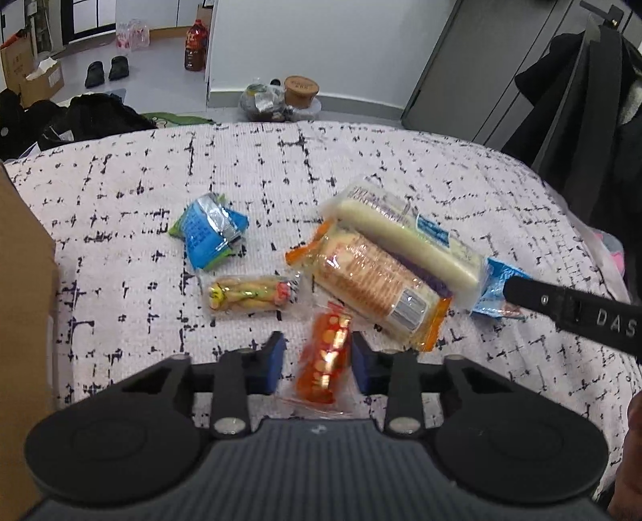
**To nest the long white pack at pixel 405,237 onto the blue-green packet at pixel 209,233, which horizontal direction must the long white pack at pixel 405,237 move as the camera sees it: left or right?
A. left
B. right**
A. left

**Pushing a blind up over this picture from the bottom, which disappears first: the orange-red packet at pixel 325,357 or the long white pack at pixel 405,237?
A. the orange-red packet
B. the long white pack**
A. the orange-red packet

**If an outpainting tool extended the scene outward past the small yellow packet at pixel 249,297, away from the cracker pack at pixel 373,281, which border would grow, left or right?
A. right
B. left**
B. left

